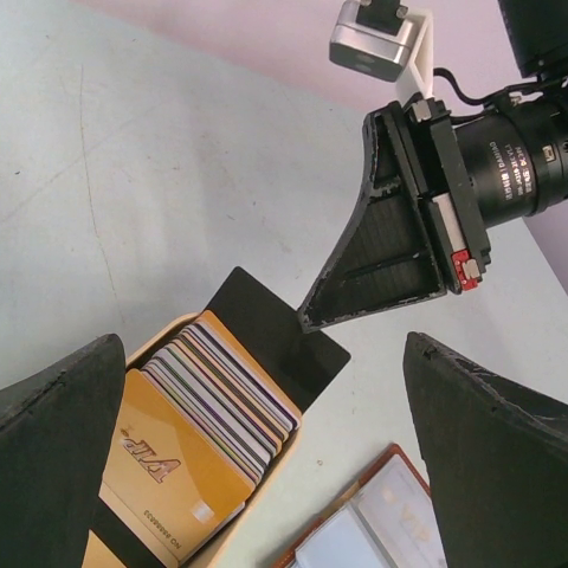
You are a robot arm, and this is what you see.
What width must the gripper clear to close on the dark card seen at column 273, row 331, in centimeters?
3.6
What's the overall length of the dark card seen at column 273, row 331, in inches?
3.3
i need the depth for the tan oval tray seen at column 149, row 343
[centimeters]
28.0
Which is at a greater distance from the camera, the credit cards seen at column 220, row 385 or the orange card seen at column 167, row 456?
credit cards
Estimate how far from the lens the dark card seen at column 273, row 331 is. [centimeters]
29.9
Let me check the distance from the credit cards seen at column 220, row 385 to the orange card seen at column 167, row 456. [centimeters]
5.2
